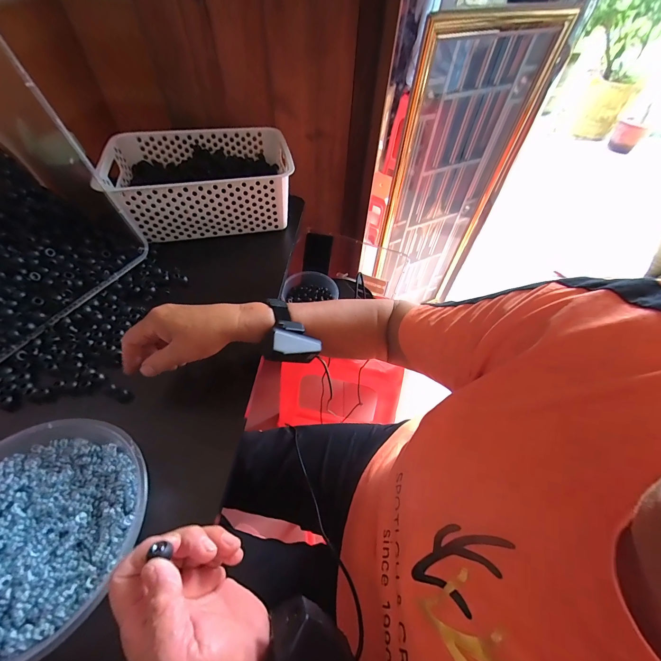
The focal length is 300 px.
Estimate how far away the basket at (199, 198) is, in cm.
57.0
